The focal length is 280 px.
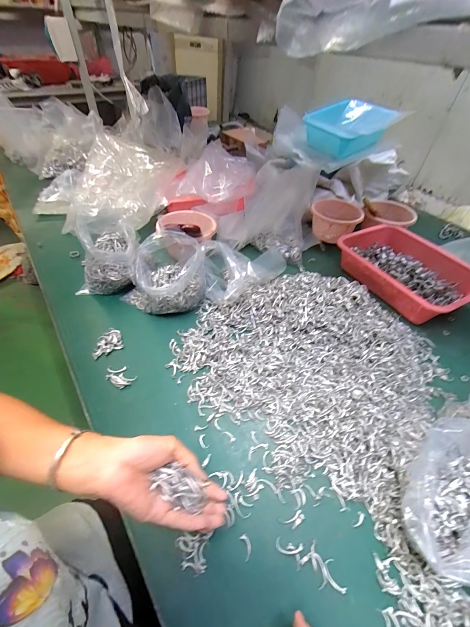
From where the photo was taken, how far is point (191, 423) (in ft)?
1.447

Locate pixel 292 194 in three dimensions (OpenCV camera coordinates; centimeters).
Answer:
(14.5, -30.1, 71.5)

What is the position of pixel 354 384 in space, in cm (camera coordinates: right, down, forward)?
(20.5, 12.2, 48.5)

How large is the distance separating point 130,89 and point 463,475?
38.55 inches

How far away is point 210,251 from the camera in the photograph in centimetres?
59.4

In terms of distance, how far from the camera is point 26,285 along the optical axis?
1.632 metres

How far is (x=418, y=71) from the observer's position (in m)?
1.402

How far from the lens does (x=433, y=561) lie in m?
0.275

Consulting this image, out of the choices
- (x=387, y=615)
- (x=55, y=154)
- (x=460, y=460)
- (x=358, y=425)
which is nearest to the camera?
(x=387, y=615)

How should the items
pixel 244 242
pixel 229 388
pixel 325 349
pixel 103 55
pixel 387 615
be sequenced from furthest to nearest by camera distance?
1. pixel 103 55
2. pixel 244 242
3. pixel 325 349
4. pixel 229 388
5. pixel 387 615

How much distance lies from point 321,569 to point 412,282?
1.913ft

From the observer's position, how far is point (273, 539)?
345 millimetres

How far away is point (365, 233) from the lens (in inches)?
29.04

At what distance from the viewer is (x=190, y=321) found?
59.6cm

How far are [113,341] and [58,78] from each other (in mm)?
1890

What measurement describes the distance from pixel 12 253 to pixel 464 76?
8.410 ft

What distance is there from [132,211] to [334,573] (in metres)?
0.791

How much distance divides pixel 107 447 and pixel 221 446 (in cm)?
18.0

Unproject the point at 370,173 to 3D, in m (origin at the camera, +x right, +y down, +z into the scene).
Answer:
(0.408, -0.421, 0.852)

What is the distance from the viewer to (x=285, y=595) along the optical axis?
0.312m

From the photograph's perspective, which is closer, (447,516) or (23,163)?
(447,516)

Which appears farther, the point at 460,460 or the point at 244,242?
the point at 244,242

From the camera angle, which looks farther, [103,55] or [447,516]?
[103,55]
